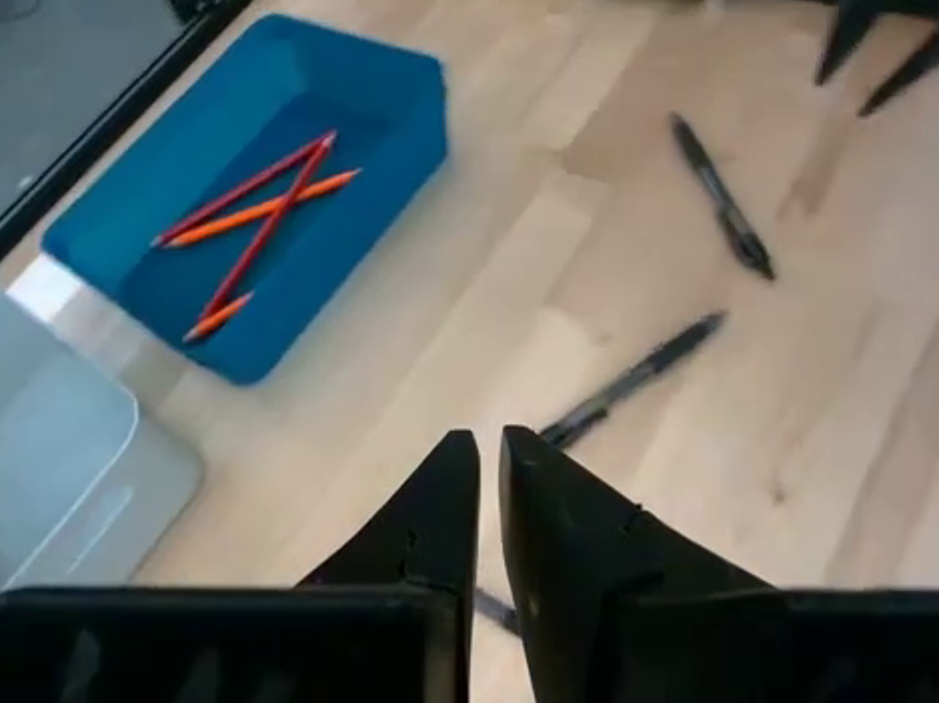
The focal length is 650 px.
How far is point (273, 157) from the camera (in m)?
0.524
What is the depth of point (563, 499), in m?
0.078
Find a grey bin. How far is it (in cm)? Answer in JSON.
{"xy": [17, 483], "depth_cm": 43.1}
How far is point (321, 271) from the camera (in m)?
0.420
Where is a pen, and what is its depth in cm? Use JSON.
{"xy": [741, 239], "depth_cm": 38.4}
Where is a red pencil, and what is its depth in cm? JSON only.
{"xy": [329, 141], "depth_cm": 49.4}
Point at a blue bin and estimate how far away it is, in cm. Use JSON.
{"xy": [307, 81], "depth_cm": 54.3}
